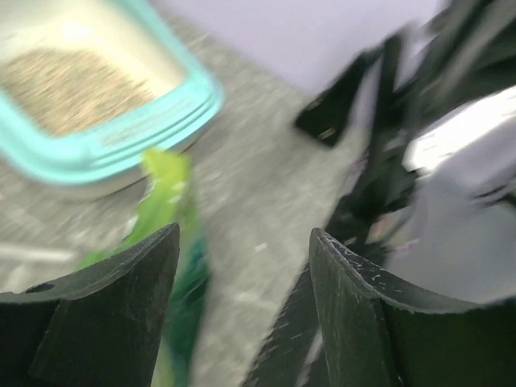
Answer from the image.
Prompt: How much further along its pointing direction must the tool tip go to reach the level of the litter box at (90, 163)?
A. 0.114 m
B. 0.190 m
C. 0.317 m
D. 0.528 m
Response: B.

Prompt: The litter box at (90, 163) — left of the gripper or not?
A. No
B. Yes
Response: B.

